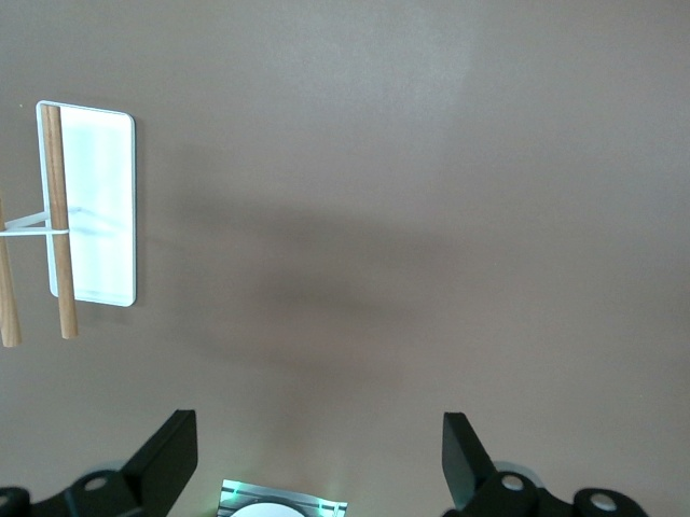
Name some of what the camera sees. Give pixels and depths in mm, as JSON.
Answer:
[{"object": "rack", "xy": [102, 204], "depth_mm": 498}]

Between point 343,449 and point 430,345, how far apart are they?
213mm

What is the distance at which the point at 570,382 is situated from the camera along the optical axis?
0.58m

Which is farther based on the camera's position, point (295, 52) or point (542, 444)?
point (542, 444)

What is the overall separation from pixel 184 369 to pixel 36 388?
22.2 centimetres

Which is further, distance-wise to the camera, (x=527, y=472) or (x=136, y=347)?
(x=527, y=472)

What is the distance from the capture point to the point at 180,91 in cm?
46.4

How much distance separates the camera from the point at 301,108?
468 mm

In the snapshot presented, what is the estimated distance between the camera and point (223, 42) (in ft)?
1.47

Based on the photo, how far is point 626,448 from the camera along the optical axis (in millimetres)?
611

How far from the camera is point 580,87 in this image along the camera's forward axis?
45.6 centimetres

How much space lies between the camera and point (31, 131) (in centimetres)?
48.0

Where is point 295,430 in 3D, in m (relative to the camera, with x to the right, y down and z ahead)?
(-0.077, 0.244, 0.609)

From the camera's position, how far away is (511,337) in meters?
0.56

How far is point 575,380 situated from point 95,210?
0.66 metres

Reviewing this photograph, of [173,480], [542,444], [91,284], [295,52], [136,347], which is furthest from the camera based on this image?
[542,444]

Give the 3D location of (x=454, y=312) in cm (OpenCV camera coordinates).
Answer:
(13.8, 6.5, 54.5)

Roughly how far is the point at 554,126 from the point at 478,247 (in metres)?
0.16
